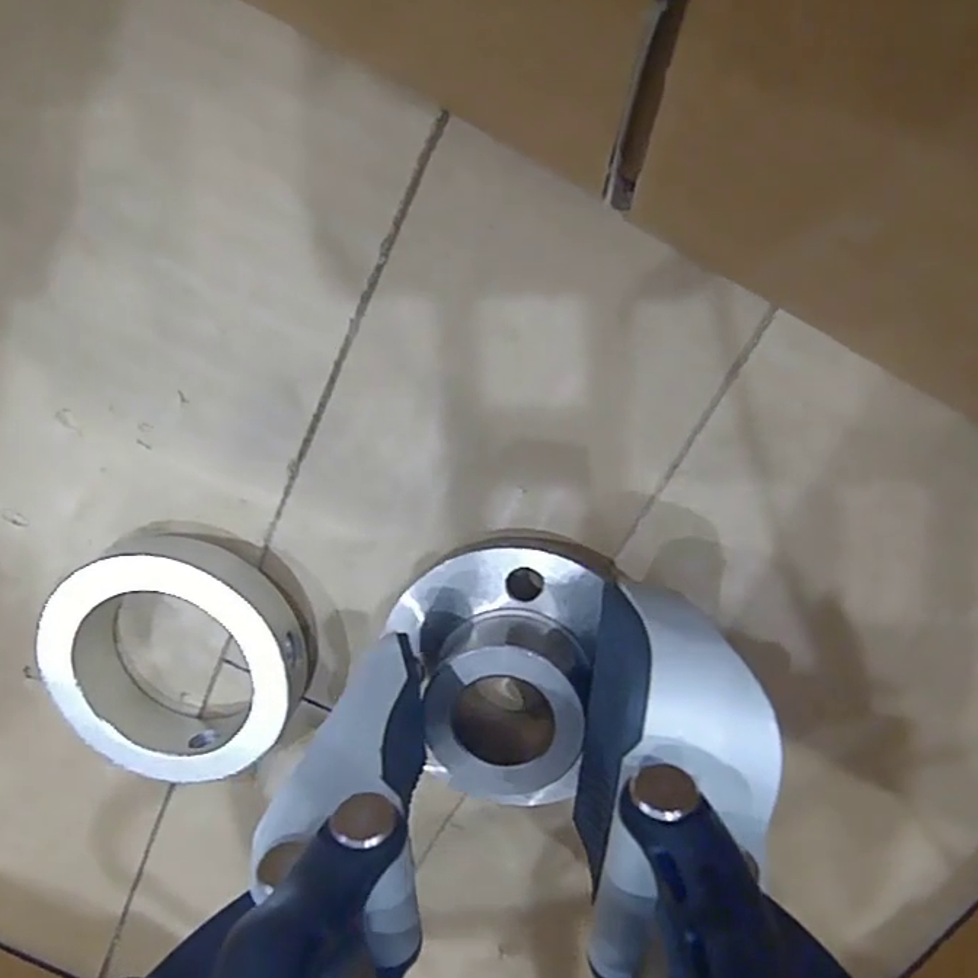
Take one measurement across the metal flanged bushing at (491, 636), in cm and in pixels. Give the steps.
Physical size ~ 4.9 cm
Edge pixels: (469, 795), (505, 542)
Size in the image = sqrt((505 - 469)**2 + (795 - 542)**2) = 256 px
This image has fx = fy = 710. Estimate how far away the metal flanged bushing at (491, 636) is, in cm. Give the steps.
Distance from the camera = focal length * physical size / size in the image = 710 * 4.9 / 256 = 13.6 cm
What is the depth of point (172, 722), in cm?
15.4
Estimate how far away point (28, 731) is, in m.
0.158
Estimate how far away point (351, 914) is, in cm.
7.8
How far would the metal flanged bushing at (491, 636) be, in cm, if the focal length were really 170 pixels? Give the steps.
Distance from the camera = focal length * physical size / size in the image = 170 * 4.9 / 256 = 3.3 cm
